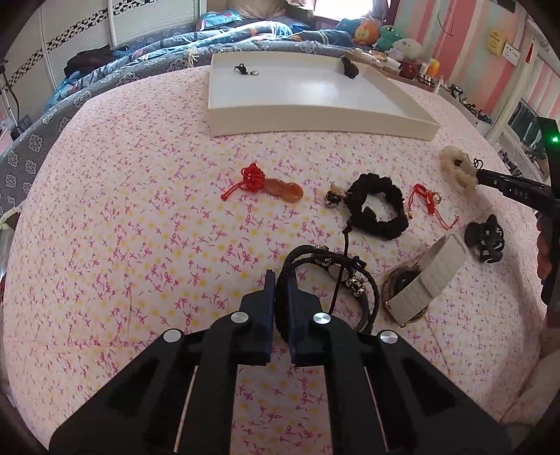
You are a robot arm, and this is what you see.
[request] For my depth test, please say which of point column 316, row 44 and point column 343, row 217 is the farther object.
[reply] point column 316, row 44
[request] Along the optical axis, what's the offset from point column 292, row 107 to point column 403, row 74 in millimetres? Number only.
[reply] 326
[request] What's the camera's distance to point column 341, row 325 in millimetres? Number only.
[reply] 70
